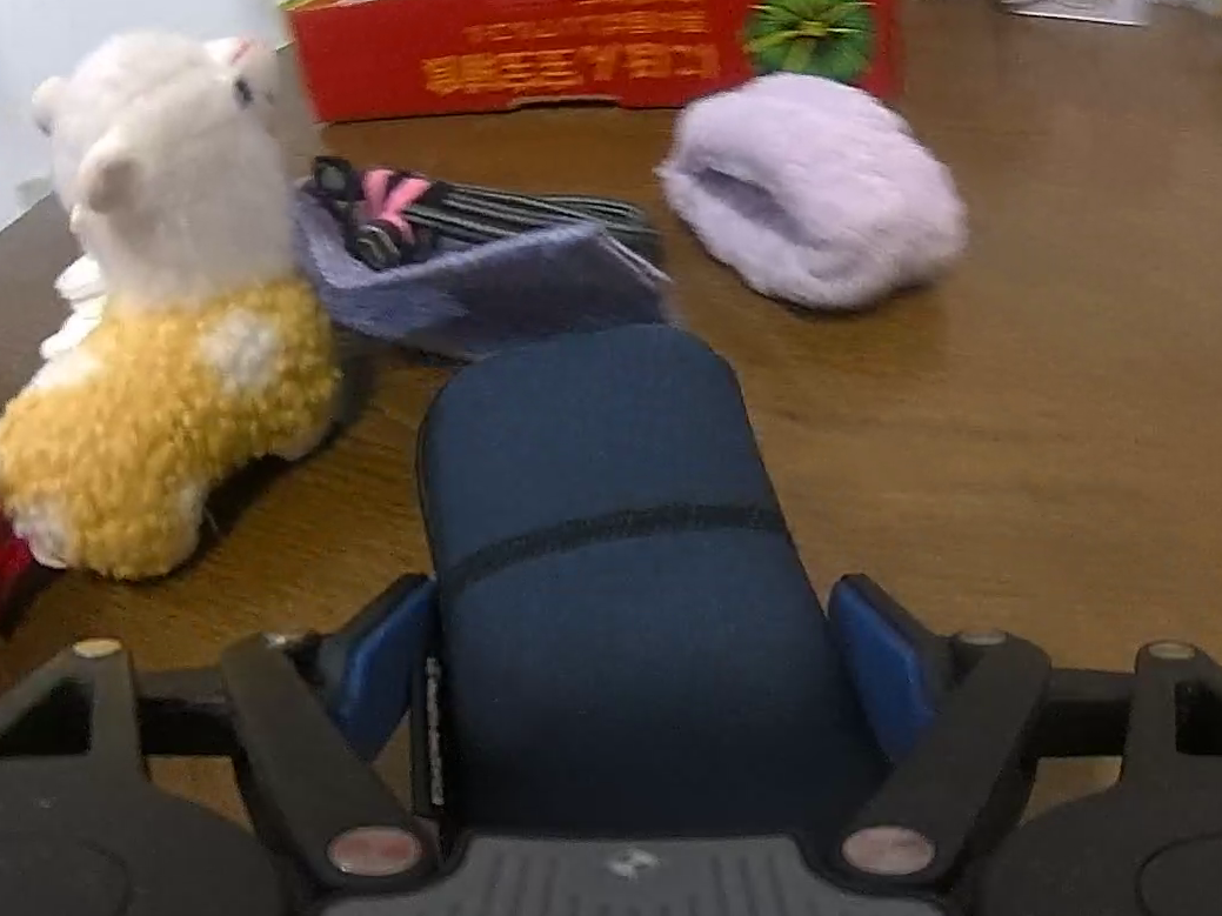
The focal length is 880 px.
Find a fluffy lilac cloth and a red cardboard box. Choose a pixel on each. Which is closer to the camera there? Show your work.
Fluffy lilac cloth: pixel (807, 185), depth ≈ 22.6 cm
Red cardboard box: pixel (649, 9), depth ≈ 37.3 cm
Comparison: 22.6 < 37.3
Closer to the camera: fluffy lilac cloth
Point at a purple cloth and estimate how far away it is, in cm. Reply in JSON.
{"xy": [493, 296], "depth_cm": 21.5}
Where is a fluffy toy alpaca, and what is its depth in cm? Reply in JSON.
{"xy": [206, 365], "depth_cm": 18.5}
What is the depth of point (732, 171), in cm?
24.9
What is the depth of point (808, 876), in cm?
5.3
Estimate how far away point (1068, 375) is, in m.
0.22
